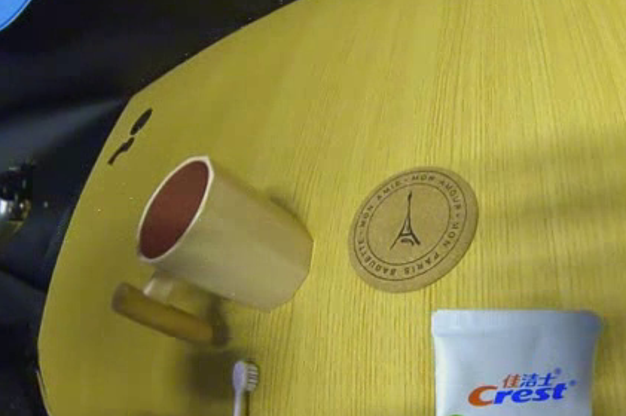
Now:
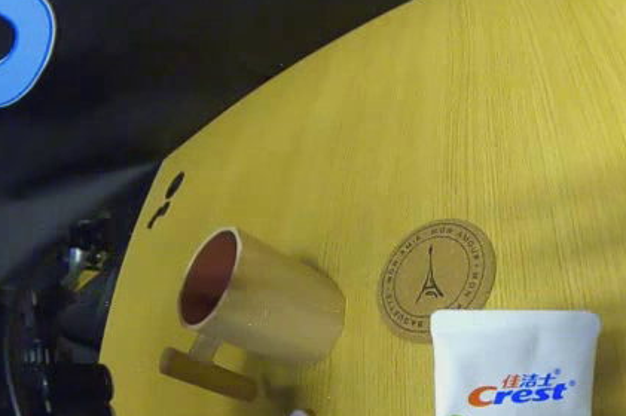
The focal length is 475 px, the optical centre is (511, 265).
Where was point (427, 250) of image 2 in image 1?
[406, 196]
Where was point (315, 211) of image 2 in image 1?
[289, 153]
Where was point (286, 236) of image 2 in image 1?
[257, 173]
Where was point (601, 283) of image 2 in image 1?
[586, 243]
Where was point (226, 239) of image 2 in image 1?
[197, 169]
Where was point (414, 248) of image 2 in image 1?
[392, 194]
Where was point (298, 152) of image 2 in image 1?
[276, 93]
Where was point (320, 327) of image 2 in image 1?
[285, 269]
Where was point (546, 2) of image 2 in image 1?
out of view
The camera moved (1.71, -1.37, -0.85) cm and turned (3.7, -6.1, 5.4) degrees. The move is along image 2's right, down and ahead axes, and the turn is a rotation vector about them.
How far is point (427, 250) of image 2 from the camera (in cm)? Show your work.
In image 1: (406, 196)
Lens distortion: too large to triangulate
Estimated depth ~ 32.5 cm
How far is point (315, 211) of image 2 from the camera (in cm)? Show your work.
In image 1: (289, 153)
Lens distortion: too large to triangulate
Estimated depth ~ 41.0 cm
